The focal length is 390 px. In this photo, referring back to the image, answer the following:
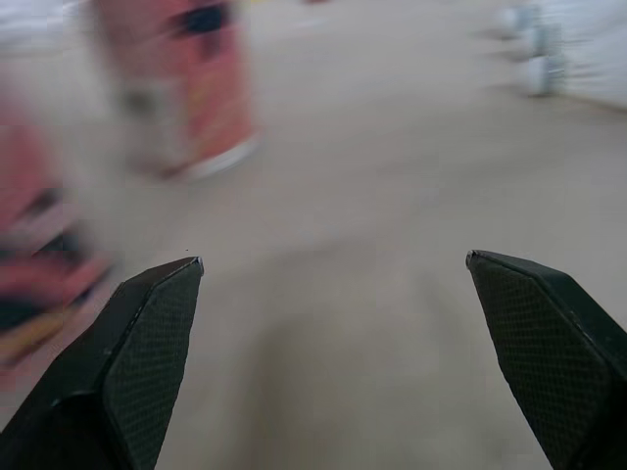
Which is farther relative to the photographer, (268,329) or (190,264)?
(268,329)

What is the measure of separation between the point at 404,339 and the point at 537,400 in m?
0.051

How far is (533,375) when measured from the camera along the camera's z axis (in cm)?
7.4

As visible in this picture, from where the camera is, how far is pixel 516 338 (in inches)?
3.13

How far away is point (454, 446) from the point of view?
0.076 m

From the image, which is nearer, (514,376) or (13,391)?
(514,376)

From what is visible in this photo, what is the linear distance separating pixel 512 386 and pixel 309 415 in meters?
0.053

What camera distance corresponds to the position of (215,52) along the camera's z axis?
0.556ft

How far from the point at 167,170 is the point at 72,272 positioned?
0.076 m

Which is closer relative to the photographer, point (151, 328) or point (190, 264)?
point (151, 328)

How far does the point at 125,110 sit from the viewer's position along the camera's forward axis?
167 mm

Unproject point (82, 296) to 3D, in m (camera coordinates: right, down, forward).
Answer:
(-0.081, 0.022, 0.133)

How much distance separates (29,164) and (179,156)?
0.082 metres

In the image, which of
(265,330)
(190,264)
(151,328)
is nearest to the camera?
(151,328)

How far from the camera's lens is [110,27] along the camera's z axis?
5.66 inches

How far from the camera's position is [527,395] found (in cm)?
7.6

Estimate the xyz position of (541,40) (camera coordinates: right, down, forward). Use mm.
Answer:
(177, -151, 295)

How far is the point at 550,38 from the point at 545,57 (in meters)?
0.015

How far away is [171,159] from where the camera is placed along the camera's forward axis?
0.184 metres

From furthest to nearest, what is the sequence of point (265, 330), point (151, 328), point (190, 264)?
1. point (265, 330)
2. point (190, 264)
3. point (151, 328)

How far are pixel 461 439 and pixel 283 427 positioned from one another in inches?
1.85

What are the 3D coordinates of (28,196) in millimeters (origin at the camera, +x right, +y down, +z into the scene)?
(-80, -11, 107)

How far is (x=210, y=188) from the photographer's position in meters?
0.197
